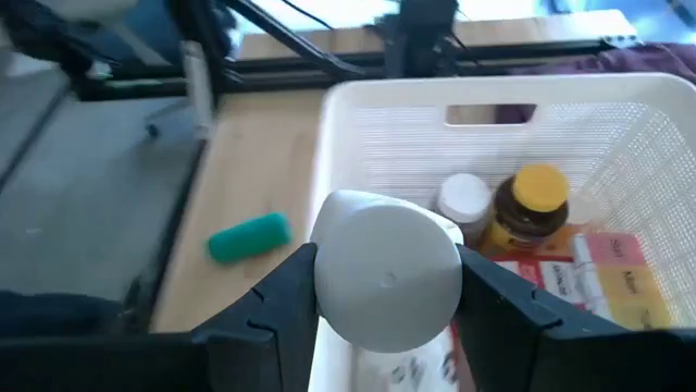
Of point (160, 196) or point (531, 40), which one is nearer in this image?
point (531, 40)

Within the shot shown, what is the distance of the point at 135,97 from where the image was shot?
701mm

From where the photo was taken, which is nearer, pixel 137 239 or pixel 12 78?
pixel 137 239

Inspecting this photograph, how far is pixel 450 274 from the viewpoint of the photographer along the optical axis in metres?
0.088

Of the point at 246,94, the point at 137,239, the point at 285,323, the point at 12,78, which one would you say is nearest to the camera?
the point at 285,323

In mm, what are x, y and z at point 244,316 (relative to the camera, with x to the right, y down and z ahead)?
(-20, 21, 64)

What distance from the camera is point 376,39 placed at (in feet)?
2.368

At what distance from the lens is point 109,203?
172.8cm

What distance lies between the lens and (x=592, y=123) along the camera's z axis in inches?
13.41

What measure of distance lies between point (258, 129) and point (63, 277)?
1.500 m

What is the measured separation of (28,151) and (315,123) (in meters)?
2.306

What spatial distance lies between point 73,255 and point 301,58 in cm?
156.9

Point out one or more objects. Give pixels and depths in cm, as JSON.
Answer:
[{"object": "white bottle", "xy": [387, 271], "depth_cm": 8.7}, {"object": "white-capped bottle", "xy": [463, 196], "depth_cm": 36.5}, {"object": "amber bottle", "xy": [531, 205], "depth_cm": 33.7}]

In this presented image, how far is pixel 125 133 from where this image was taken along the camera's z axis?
2.008 meters

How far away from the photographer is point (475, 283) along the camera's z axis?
0.082m

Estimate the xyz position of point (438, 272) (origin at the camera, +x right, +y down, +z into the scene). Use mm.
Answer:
(21, 19, 87)

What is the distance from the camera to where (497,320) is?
73 millimetres

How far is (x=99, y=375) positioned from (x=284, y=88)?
25.80 inches
